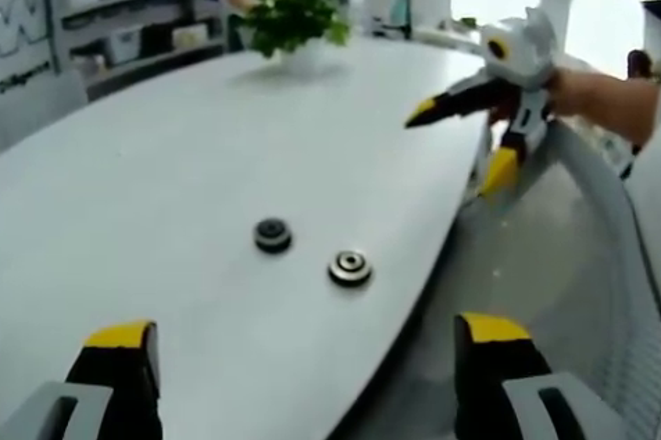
The real-world width of the small metal wheel @ (x=350, y=271) is close to 43 mm.
The camera is separated from the green plant @ (x=288, y=17) by 775 mm.
The small metal wheel @ (x=350, y=271) sits 278 mm from the camera.
